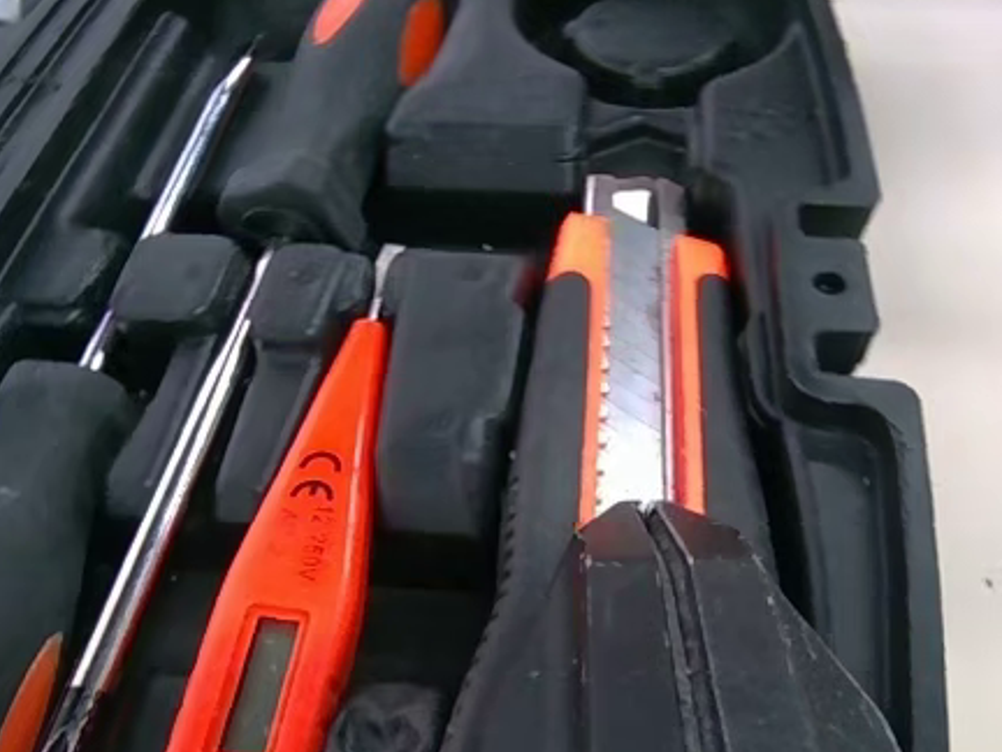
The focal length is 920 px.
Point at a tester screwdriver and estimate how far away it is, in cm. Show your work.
Location: (260, 718)
Edges: (205, 634), (346, 679)
Apparent size = √((346 − 205)² + (679 − 634)²) = 148 px
Real size ≈ 1.8 cm
Distance from the camera = focal length × real size / apparent size = 920 × 1.8 / 148 = 11.2 cm
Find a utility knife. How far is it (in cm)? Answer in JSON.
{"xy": [632, 346], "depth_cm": 12.9}
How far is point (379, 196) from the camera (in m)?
0.165
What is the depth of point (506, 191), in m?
0.163
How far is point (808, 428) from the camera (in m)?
0.123
